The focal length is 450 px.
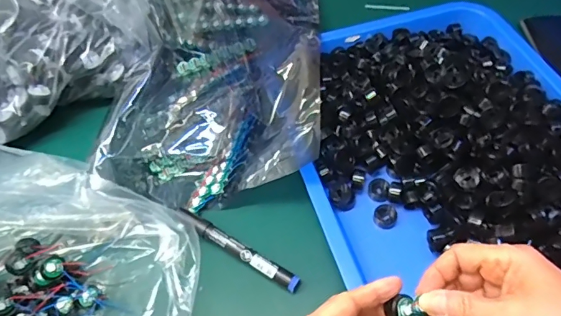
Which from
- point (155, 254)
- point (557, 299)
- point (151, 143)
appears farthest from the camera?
point (151, 143)

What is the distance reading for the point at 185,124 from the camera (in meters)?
0.469

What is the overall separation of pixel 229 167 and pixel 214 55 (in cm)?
14.8

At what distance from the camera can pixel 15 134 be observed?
18.97 inches

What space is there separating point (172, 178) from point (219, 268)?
0.120 metres

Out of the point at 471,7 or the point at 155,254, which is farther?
the point at 471,7

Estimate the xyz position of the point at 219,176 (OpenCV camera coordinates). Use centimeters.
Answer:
(-6.2, 1.9, 45.3)

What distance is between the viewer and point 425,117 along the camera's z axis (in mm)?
418

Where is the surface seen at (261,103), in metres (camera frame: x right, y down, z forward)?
(-0.021, -0.059, 0.485)

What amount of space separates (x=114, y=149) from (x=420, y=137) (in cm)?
30.1

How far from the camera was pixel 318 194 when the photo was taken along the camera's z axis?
40.8 cm

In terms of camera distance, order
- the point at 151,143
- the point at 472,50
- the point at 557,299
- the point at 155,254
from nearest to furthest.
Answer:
the point at 557,299
the point at 155,254
the point at 151,143
the point at 472,50

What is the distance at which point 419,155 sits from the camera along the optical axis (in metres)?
0.422

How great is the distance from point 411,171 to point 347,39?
0.195 metres

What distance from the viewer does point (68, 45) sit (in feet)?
1.540

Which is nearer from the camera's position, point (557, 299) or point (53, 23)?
point (557, 299)

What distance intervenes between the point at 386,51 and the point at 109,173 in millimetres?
327

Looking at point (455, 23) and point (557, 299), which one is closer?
point (557, 299)

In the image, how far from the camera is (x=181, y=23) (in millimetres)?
543

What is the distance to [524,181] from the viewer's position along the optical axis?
38.8cm

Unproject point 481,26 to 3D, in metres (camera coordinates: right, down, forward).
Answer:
(0.244, -0.160, 0.541)

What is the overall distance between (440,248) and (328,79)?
0.225 meters

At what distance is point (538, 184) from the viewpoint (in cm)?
38.5
